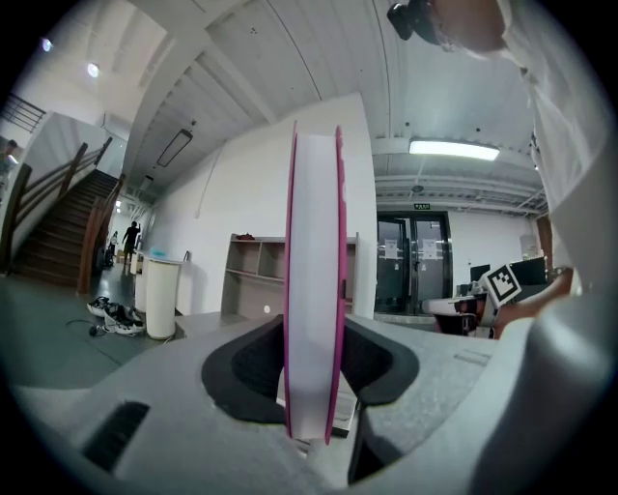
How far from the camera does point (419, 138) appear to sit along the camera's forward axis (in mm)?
1098

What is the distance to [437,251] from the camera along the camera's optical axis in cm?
273.4

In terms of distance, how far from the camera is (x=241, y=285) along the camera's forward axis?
1032mm

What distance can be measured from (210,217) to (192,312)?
3.528 ft

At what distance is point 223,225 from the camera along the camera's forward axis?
4.190 ft

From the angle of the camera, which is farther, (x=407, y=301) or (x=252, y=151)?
(x=407, y=301)

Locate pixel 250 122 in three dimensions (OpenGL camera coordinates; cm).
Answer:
(-74.9, 157.2, -147.5)

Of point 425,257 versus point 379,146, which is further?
point 425,257

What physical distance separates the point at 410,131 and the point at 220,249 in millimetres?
2613

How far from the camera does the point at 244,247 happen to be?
1.062 meters

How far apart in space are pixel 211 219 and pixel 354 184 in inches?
56.57

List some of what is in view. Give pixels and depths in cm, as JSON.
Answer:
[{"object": "book", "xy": [315, 290], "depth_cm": 7.6}]

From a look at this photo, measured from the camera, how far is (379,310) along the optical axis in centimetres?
298.8

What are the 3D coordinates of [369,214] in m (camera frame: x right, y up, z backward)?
(0.344, 0.173, -0.785)

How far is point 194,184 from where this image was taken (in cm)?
185.2

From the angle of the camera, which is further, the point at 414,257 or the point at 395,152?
the point at 414,257

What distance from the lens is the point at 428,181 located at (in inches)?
80.09

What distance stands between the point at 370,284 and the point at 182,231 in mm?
2325
